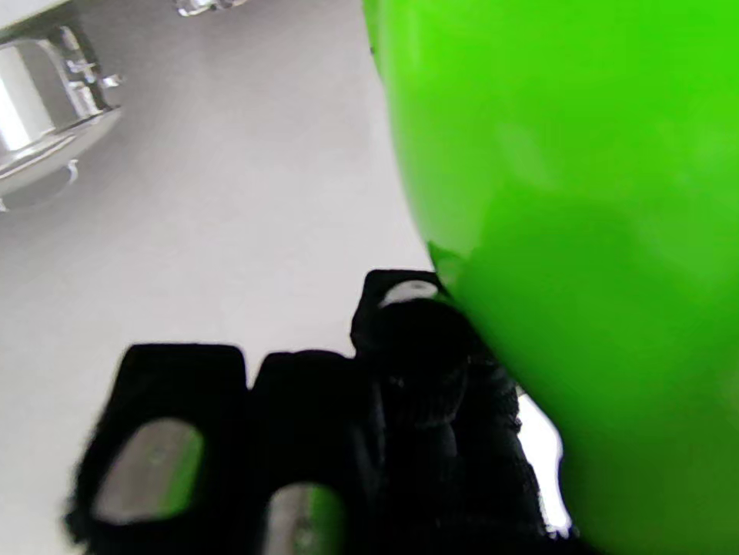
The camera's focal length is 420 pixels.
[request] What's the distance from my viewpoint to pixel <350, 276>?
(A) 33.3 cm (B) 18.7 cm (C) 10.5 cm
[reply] (A) 33.3 cm
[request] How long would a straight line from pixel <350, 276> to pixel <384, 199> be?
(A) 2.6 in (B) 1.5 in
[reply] (A) 2.6 in
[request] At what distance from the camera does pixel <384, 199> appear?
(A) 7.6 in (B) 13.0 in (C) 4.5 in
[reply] (B) 13.0 in
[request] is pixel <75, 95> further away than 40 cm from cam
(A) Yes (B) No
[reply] (B) No
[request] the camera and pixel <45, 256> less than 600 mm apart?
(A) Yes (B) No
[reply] (A) Yes
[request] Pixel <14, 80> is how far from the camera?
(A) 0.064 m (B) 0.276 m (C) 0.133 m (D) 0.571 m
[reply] (B) 0.276 m
